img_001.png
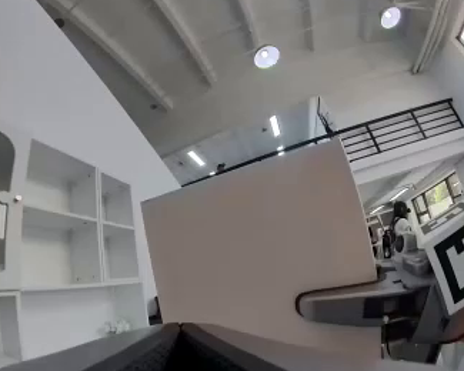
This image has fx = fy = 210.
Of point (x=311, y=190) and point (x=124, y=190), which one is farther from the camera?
point (x=124, y=190)
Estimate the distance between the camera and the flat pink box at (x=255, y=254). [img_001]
215 millimetres
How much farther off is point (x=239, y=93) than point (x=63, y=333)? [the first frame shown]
5038 millimetres
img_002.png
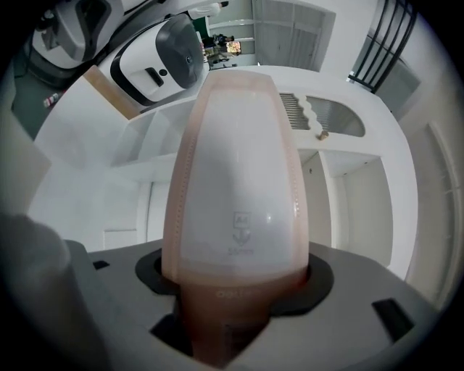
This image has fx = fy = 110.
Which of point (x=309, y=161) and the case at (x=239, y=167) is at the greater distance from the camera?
point (x=309, y=161)
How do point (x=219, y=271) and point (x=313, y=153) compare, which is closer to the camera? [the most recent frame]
point (x=219, y=271)
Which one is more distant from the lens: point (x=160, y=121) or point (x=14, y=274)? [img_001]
point (x=160, y=121)
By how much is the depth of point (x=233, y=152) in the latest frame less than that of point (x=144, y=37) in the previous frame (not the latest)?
3851 millimetres
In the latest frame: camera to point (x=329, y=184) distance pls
206 millimetres
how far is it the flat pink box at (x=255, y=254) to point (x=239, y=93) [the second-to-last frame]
6009 millimetres
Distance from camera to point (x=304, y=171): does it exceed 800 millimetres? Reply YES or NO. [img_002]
NO
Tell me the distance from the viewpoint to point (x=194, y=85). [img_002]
685 millimetres
